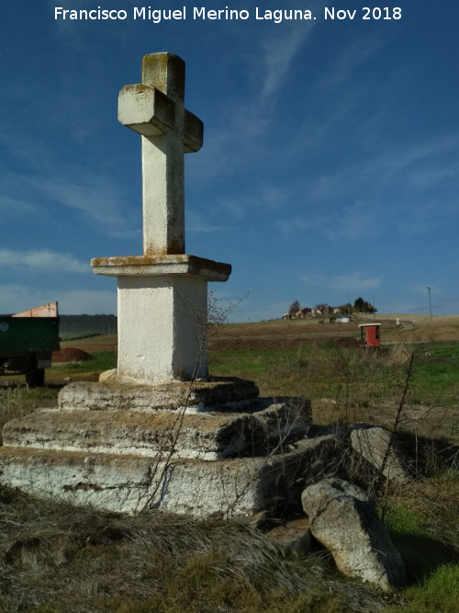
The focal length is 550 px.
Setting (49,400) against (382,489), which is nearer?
(382,489)

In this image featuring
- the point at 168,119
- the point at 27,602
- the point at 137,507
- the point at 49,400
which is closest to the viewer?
the point at 27,602

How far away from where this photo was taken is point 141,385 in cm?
406

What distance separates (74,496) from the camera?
367 cm

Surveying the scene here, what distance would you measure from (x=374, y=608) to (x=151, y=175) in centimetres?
324

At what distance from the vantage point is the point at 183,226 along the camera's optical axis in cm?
436

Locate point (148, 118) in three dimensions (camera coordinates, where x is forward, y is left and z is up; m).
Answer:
(4.02, 0.59, 1.37)

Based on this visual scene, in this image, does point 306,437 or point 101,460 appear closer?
point 101,460

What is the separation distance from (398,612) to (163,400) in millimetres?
1931

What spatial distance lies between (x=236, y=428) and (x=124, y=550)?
3.42ft

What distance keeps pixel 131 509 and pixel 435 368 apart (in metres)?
11.6

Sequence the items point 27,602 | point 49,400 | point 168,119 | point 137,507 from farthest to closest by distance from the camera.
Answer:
point 49,400 > point 168,119 > point 137,507 > point 27,602

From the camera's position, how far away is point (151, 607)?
250cm

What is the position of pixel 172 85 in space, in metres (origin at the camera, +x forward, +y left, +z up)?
(4.34, 0.45, 1.75)

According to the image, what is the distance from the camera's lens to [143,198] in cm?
430

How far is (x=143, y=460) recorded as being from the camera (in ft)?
11.5

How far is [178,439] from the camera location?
358 centimetres

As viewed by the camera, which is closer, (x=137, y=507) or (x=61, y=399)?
(x=137, y=507)

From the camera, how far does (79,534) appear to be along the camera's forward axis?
10.2 feet

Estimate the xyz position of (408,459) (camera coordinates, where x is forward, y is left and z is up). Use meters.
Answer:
(5.36, -1.74, -1.49)

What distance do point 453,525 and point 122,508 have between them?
7.68 ft

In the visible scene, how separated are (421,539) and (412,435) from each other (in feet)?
9.58

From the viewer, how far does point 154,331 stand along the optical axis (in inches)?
161
